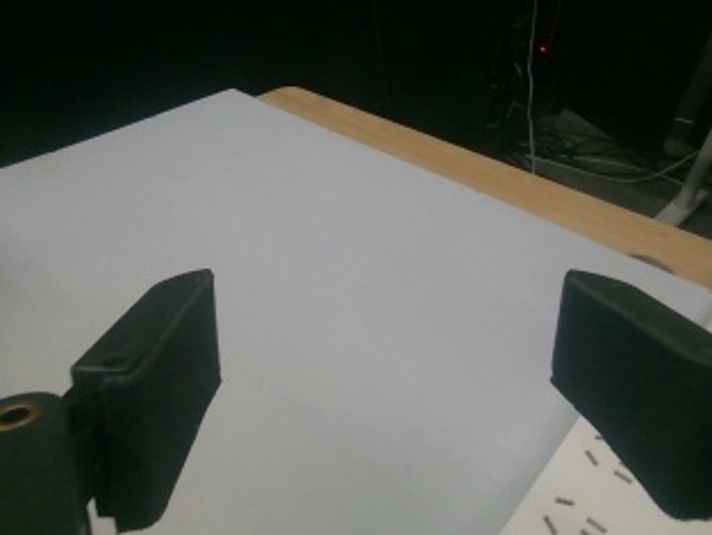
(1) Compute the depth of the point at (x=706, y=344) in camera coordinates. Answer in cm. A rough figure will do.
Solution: 7 centimetres
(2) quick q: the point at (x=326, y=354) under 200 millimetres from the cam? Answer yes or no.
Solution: no
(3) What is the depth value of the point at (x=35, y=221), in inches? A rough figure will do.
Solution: 17 inches
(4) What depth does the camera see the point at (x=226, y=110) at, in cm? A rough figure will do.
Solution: 62 centimetres
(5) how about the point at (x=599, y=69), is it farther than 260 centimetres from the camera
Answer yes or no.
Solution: no
